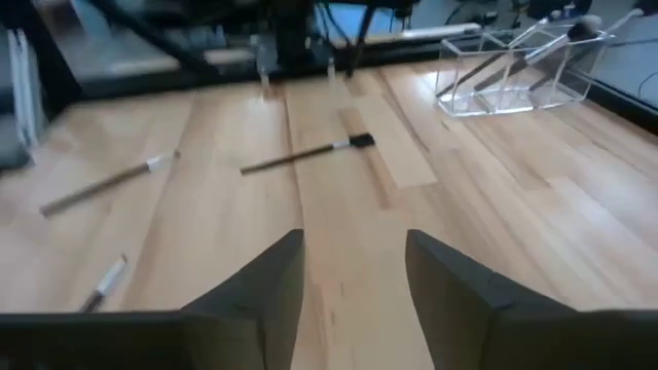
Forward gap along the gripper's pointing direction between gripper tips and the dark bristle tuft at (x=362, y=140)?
around 11.3 inches
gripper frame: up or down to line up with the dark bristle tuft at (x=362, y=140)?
down
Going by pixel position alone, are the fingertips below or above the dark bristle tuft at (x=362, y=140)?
below
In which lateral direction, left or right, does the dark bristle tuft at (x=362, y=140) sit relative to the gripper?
right
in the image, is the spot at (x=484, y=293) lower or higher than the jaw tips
lower
